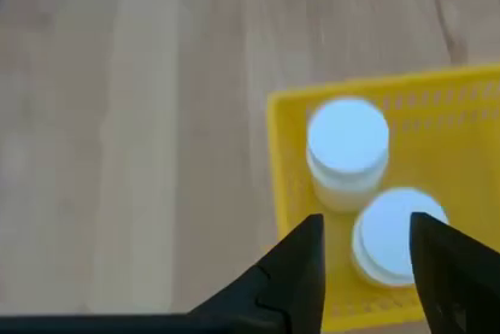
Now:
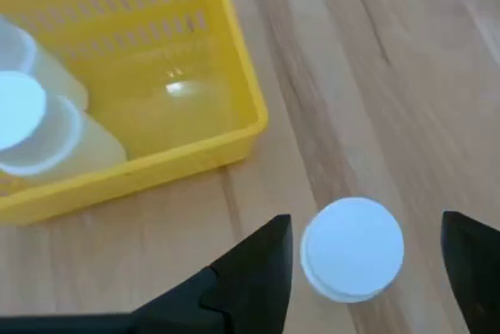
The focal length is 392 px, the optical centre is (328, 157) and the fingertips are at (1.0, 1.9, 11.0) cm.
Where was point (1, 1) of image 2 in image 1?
[362, 91]
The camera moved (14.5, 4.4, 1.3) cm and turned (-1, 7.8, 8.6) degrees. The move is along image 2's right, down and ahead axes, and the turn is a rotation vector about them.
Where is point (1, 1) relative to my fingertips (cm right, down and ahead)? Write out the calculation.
Same point in image 1: (362, 91)
Lens distortion: small
Corrected for the turn = (362, 91) rotated by (1, -7.8, -8.6) degrees = (298, 84)
Parallax in x = 298 - 1 = 297 px
Pixels from centre = 298 - 328 = -30 px
Depth = (focal length · move right - pixels from centre · move ahead) / parallax = (392 · 14.5 - (-30) · 1.3) / 297 = (5684 - (-39)) / 297 = 5723 / 297 = 19.3 cm
Right of the camera ≈ -16.3 cm
Down from the camera ≈ -7.8 cm
From the fingertips = (right, down, depth) - fingertips = (-16.3, -7.8, 19.3) - (1.0, 1.9, 11.0) = (-17.3, -9.7, 8.3) cm
Between the fingers? no
